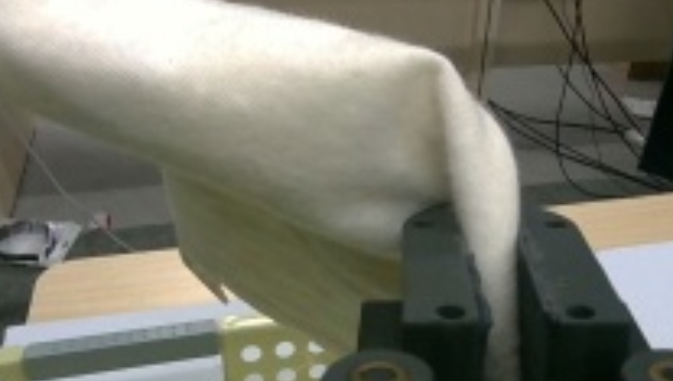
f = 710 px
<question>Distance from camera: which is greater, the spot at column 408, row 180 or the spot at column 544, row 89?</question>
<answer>I'd go with the spot at column 544, row 89.</answer>
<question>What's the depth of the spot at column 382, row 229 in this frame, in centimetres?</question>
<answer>Approximately 12.2 cm.</answer>
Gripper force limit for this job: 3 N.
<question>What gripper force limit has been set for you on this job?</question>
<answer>3 N</answer>
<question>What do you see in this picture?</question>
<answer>A piece of off-white fabric is held between your dark gripper jaws above a light wooden table, with some black cables in the background.</answer>
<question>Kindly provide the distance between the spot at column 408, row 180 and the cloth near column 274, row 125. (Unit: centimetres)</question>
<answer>I get 2.3 cm.</answer>
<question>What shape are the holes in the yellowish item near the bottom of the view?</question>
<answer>Round</answer>
